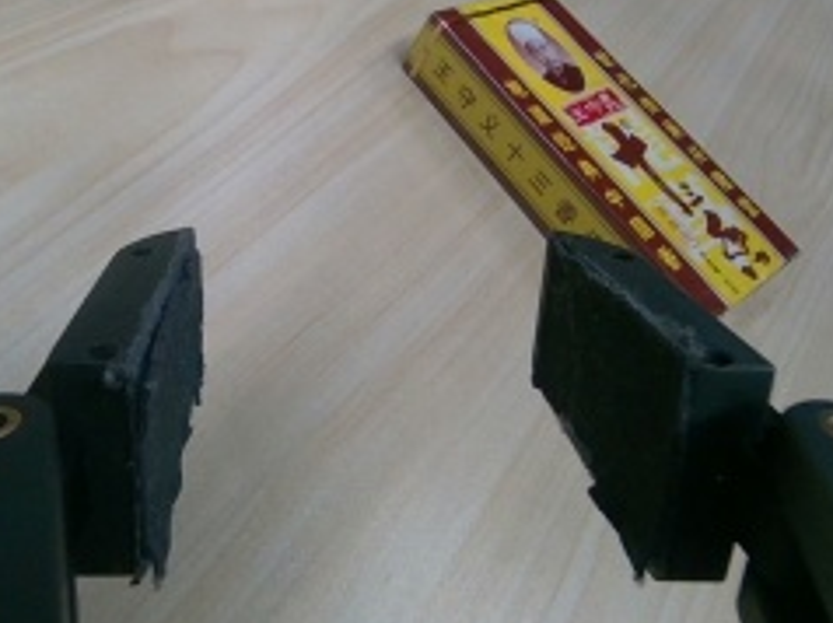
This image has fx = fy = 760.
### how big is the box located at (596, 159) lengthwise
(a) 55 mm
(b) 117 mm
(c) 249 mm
b

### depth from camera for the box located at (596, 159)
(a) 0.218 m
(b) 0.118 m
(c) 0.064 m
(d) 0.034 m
a

